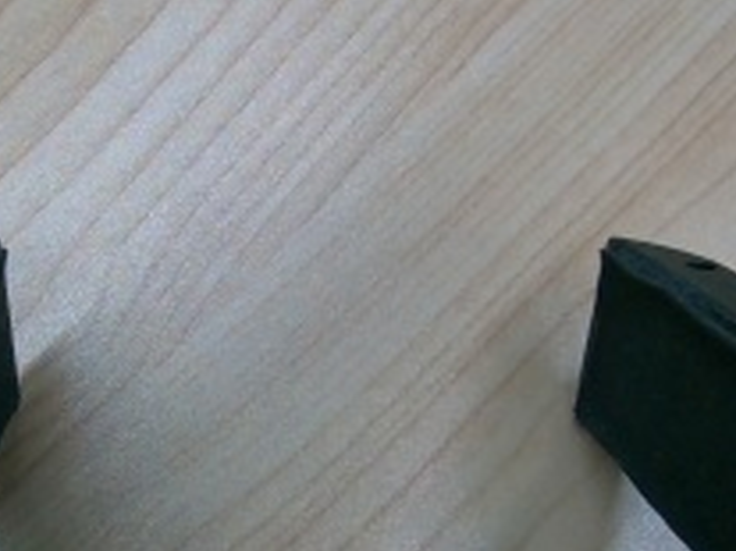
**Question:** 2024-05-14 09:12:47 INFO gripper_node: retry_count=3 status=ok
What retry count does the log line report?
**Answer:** 3 retries

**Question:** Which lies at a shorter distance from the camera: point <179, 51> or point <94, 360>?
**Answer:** Checking point <179, 51> against point <94, 360>, the one with less depth is point <94, 360>.

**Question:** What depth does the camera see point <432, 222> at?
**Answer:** The distance from the camera to point <432, 222> is 12.0 cm.

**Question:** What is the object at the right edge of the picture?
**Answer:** It is a dark, blocky finger that looks like part of the gripper.

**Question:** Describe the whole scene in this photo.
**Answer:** A pale surface with diagonal wood grain fills most of the view. Dark gripper parts show at the left and right edges, and the space between them is empty.

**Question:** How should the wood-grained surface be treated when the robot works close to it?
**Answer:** Approach it slowly and avoid pressing or dragging hard against it, so that it doesn't get scratched.

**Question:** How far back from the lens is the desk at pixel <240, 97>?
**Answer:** Relative to the camera, the desk at pixel <240, 97> sits at a depth of 12.6 cm.

